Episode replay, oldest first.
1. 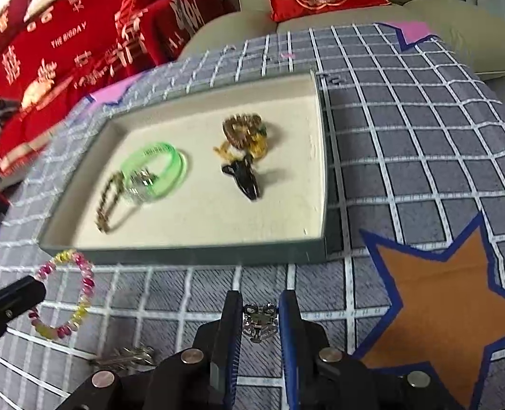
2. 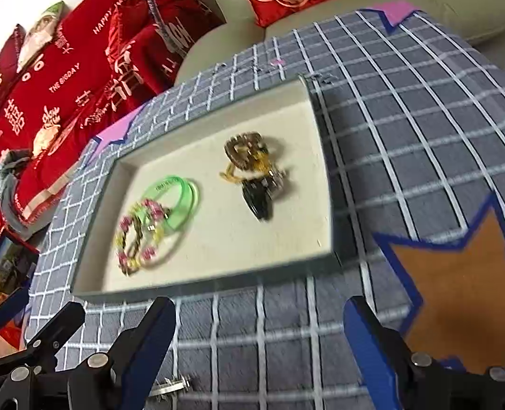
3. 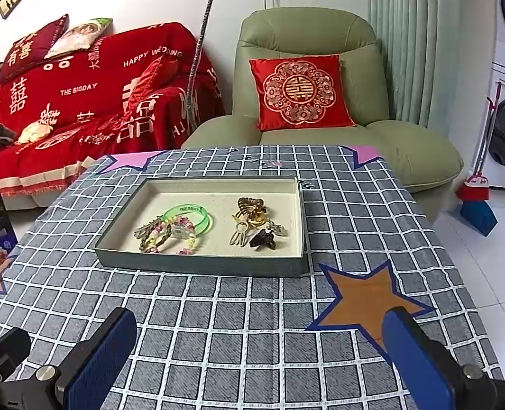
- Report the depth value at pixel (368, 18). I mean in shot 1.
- The distance from the camera to pixel (368, 18) is 27.1 inches.
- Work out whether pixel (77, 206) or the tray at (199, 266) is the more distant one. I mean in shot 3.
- Of pixel (77, 206) and the tray at (199, 266), the camera is farther from pixel (77, 206).
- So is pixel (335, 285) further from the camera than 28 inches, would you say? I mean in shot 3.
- no
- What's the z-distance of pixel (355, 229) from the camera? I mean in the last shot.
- The z-distance from the camera to pixel (355, 229) is 17.2 inches.
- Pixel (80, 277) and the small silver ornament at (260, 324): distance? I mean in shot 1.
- Measured in 3D, the distance from pixel (80, 277) to the small silver ornament at (260, 324) is 8.5 inches.
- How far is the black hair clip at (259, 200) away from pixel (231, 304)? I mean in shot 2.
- Between the black hair clip at (259, 200) and pixel (231, 304), the distance is 3.5 inches.
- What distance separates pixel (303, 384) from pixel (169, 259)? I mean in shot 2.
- A straight line from pixel (303, 384) to pixel (169, 259) would be 6.8 inches long.
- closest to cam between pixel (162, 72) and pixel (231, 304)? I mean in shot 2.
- Of pixel (162, 72) and pixel (231, 304), the one in front from the camera's view is pixel (231, 304).
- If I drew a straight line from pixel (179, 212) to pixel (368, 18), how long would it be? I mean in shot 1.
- Pixel (179, 212) and pixel (368, 18) sit about 32.2 inches from each other.
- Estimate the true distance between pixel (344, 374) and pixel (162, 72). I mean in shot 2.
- distance from pixel (344, 374) to pixel (162, 72) is roughly 38.2 inches
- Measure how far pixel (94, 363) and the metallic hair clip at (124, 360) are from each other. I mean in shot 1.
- The Euclidean distance from pixel (94, 363) to the metallic hair clip at (124, 360) measures 1.4 inches.
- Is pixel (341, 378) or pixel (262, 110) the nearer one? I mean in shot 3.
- Weighing pixel (341, 378) against pixel (262, 110) for camera distance, the nearer is pixel (341, 378).
